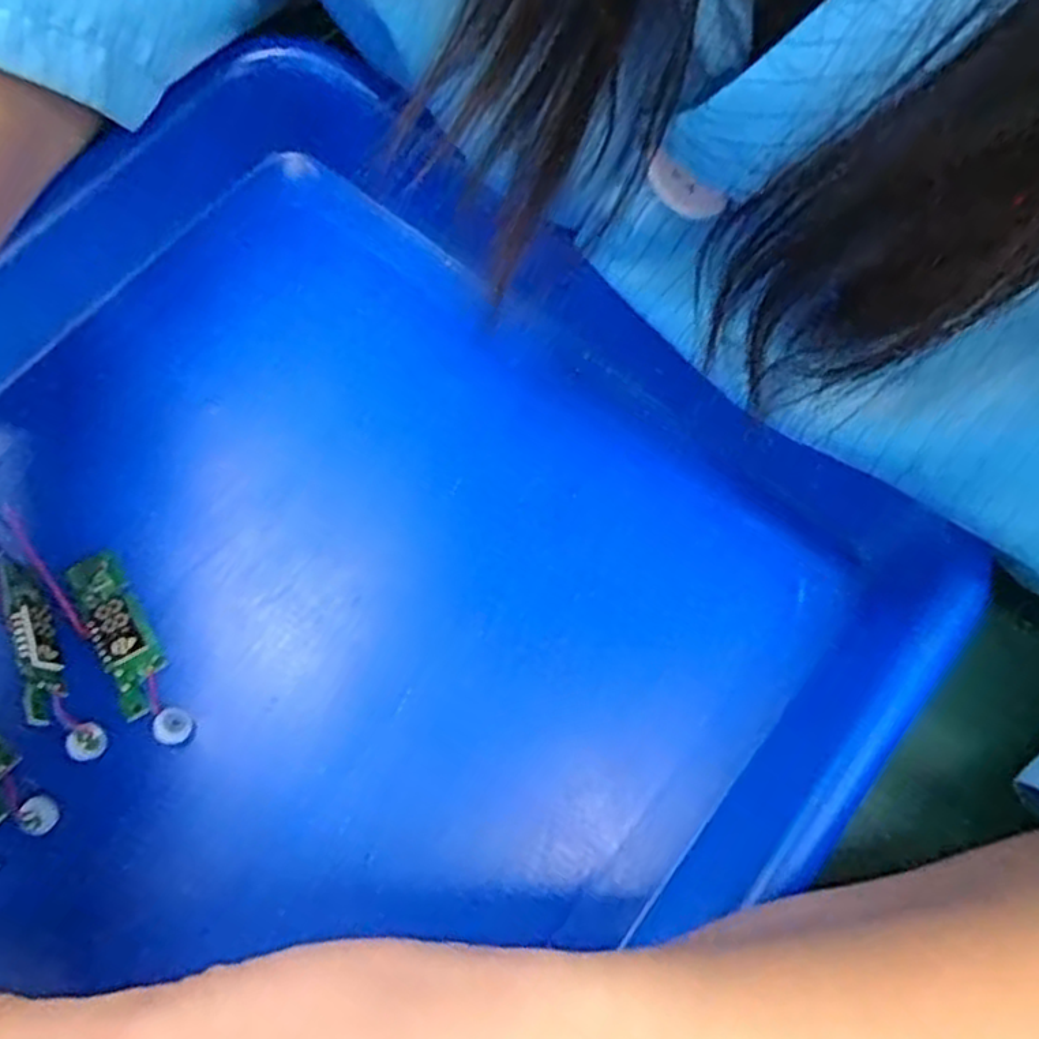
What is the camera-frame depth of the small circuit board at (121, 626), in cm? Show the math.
Edge pixels: (85, 557), (157, 712)
Physical size parallel to the image plane ≈ 4.1 cm
Size in the image = √((157 - 85)² + (712 - 557)²) = 171 px
Focal length ≈ 890 px
Depth = focal length × physical size / size in the image = 890 × 4.1 / 171 = 21.3 cm
